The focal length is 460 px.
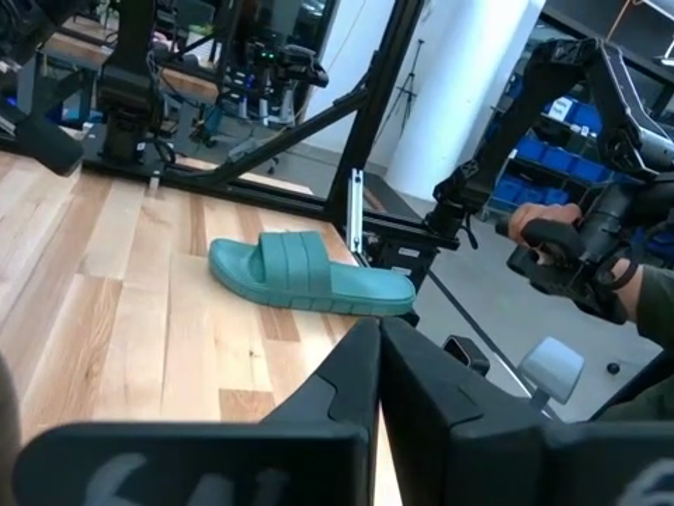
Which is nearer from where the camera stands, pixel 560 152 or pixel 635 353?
pixel 635 353

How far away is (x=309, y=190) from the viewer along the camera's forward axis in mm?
953

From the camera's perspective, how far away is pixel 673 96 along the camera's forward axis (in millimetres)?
5304

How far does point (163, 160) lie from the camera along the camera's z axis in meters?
0.74

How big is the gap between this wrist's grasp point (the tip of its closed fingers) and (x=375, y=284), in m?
0.48

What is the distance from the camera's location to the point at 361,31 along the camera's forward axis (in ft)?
13.19

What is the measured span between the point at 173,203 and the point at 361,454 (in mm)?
700

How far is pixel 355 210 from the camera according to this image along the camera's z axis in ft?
2.60

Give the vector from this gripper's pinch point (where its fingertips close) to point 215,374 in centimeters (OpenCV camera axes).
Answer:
(-11.5, 8.4, 28.2)

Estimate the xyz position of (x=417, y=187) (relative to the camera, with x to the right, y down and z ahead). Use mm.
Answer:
(883, -714, 4986)

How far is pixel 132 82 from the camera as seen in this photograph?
63.2cm

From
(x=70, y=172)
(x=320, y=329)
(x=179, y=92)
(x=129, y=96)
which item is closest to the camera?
(x=70, y=172)

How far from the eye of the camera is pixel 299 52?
6.755 feet

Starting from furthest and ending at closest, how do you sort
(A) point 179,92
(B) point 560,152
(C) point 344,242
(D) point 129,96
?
(B) point 560,152, (A) point 179,92, (C) point 344,242, (D) point 129,96

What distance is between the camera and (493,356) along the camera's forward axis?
2.57 metres

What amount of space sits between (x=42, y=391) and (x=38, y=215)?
11.22 inches

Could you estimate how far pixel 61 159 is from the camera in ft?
1.04

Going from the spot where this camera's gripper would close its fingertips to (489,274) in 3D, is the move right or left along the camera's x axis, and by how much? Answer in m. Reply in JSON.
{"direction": "right", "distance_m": 1.258}

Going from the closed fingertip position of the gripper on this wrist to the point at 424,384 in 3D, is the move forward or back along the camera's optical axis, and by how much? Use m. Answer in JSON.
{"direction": "back", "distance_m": 0.041}

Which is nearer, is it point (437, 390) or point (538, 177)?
point (437, 390)

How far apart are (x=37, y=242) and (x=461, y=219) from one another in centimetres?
73.6

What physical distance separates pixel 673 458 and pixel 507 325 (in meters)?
3.18

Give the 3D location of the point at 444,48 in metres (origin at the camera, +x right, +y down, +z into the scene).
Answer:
(1.071, -2.038, 4.531)

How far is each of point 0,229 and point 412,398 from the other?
0.54 m

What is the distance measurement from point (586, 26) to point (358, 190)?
561.7 centimetres

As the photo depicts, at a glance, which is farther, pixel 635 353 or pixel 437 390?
pixel 635 353

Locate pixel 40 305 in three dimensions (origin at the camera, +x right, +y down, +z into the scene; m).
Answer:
(-0.258, 0.046, 0.392)
